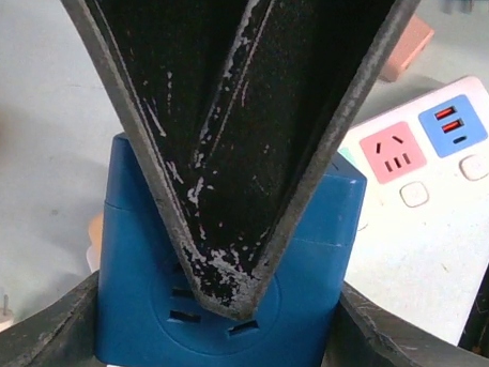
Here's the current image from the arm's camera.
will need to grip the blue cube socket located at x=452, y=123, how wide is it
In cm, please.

about 3.4cm

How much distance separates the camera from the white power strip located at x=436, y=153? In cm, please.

about 30.3cm

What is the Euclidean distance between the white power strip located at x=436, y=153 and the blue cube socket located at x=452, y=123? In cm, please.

about 2.3cm

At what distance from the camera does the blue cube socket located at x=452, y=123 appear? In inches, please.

about 11.9in

